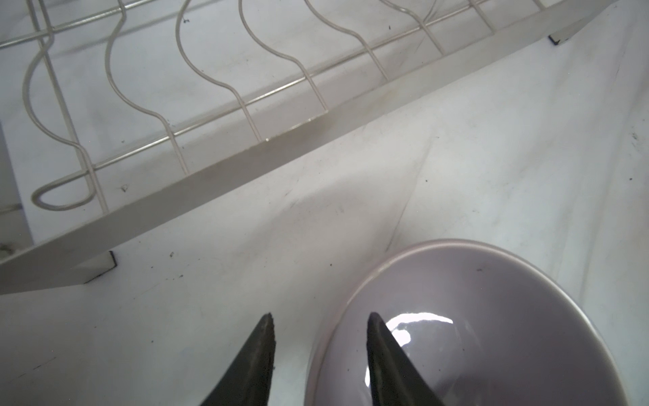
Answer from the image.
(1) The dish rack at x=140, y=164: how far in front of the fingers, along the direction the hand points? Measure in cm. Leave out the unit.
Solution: 8.1
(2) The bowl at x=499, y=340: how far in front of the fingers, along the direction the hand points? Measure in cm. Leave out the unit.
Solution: 0.6
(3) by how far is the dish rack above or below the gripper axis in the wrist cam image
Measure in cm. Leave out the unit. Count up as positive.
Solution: 3.9
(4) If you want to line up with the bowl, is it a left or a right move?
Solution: right
